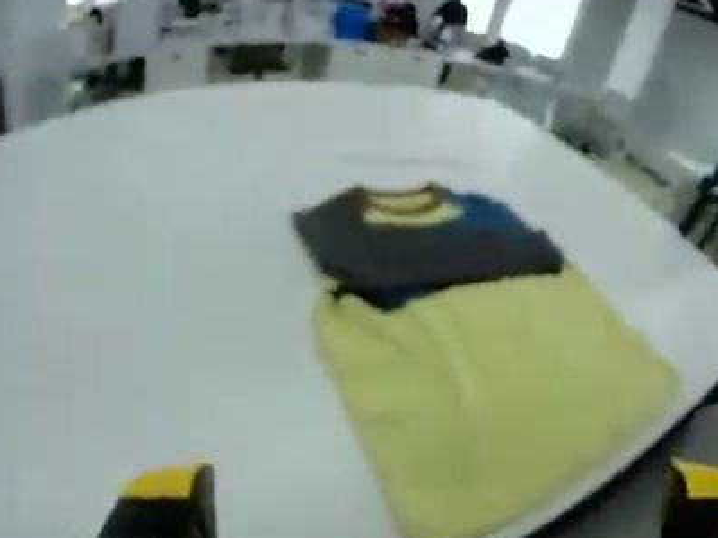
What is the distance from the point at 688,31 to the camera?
9.100 ft

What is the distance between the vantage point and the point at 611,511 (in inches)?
8.34

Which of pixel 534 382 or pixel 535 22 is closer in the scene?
pixel 534 382

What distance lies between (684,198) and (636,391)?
2253 mm

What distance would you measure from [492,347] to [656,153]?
5.276 m

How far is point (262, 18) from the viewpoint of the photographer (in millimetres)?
1937

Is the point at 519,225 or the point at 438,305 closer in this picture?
the point at 438,305

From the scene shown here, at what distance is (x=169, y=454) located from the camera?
22.8cm

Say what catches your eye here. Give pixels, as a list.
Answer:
- bench (61, 303)

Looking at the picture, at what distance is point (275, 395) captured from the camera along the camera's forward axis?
0.279 metres

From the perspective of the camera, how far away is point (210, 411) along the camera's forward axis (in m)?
0.260

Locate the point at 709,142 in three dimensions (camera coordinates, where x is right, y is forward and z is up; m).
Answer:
(4.075, 2.970, 1.749)

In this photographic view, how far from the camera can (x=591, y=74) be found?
3.392 m

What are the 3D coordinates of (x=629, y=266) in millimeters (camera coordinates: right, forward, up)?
(429, 504, 15)

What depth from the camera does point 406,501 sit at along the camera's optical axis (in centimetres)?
22.1

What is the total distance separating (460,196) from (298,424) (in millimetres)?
430

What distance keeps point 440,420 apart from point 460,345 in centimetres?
8.5

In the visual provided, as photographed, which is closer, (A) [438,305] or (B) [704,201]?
(A) [438,305]
